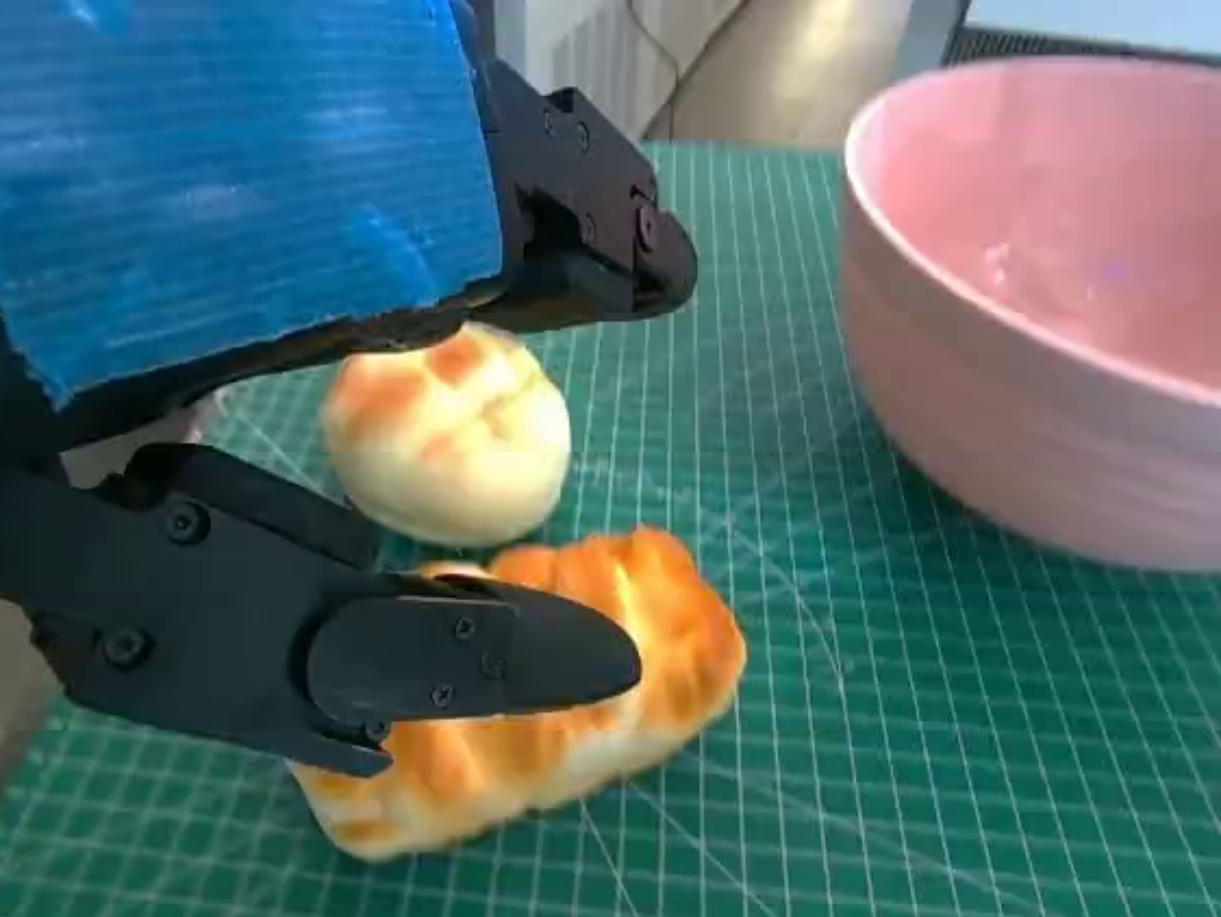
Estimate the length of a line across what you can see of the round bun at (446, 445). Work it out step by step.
Actual size ≈ 7.1 cm
Edge pixels: (338, 475), (566, 412)
Apparent size = sqrt((566 - 338)^2 + (475 - 412)^2) = 237 px
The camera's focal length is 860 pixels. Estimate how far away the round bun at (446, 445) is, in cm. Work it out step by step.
Depth = focal length * actual size / apparent size = 860 * 7.1 / 237 = 25.8 cm
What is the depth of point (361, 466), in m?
0.25
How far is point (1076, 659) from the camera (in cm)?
24.2
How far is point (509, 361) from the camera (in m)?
0.26
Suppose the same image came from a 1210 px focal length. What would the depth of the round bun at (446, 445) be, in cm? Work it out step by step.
Depth = focal length * actual size / apparent size = 1210 * 7.1 / 237 = 36.2 cm
